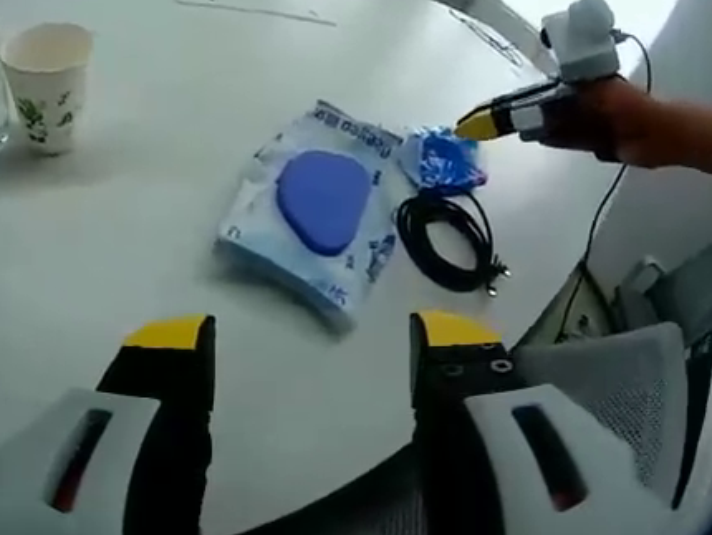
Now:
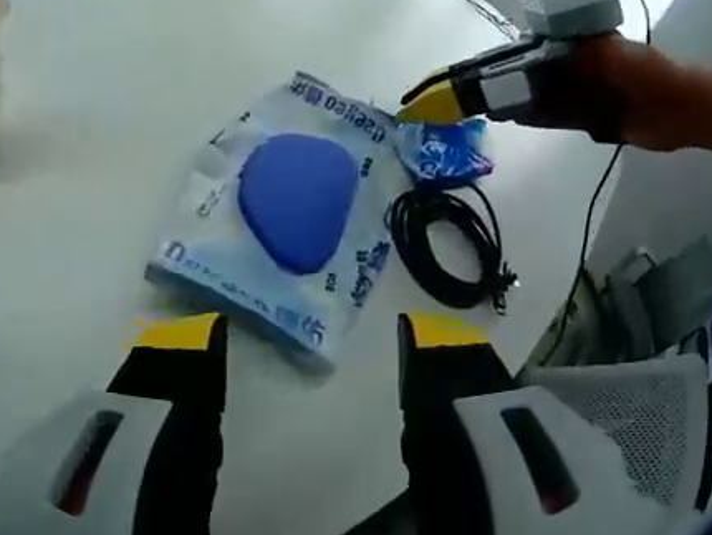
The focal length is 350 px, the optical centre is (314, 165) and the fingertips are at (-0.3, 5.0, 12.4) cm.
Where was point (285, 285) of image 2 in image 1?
[314, 263]
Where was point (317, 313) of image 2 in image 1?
[339, 284]
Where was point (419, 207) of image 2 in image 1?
[421, 210]
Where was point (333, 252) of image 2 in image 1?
[351, 240]
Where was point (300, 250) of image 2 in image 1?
[325, 238]
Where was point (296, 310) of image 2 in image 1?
[324, 281]
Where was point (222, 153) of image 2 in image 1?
[263, 164]
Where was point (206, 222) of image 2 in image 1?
[253, 216]
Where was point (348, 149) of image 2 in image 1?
[362, 163]
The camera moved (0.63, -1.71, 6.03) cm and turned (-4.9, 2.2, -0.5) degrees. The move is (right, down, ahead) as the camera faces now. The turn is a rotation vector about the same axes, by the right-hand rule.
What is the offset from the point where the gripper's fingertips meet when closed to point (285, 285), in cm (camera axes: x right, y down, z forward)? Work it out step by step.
Match in image 1: (314, 263)
Lens distortion: small
Corrected for the turn = (314, 263) rotated by (4.9, -2.2, 0.5) degrees = (300, 231)
Disparity in y = 231 − 285 = -54 px
Pixels from centre = 231 − 165 = 66 px
Depth = (focal length × move down − pixels from centre × move ahead) / disparity = (350 × (-1.71) − 66 × 6.03) / (-54) = (-598.5 − 397.98) / (-54) = -996.48 / (-54) = 18.5 cm
Right of the camera ≈ -1.6 cm
Down from the camera ≈ 6.6 cm
Offset = (right, down, depth) − fingertips = (-1.6, 6.6, 18.5) − (-0.3, 5.0, 12.4) = (-1.3, 1.6, 6.1) cm
Would closing now pinch that exact spot? no
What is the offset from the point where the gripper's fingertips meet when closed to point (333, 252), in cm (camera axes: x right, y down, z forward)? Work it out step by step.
Match in image 1: (351, 240)
Lens distortion: small
Corrected for the turn = (351, 240) rotated by (4.9, -2.2, 0.5) degrees = (337, 209)
Disparity in y = 209 − 252 = -43 px
Pixels from centre = 209 − 165 = 44 px
Depth = (focal length × move down − pixels from centre × move ahead) / disparity = (350 × (-1.71) − 44 × 6.03) / (-43) = (-598.5 − 265.32) / (-43) = -863.82 / (-43) = 20.1 cm
Right of the camera = (x − centre x) × depth / focal length = (333 − 314) × 20.1 / 350 = 1.1 cm
Down from the camera = (y − centre y) × depth / focal length = (252 − 165) × 20.1 / 350 = 5.0 cm
Offset = (right, down, depth) − fingertips = (1.1, 5.0, 20.1) − (-0.3, 5.0, 12.4) = (1.4, 0.0, 7.7) cm
Would closing now pinch that exact spot? no
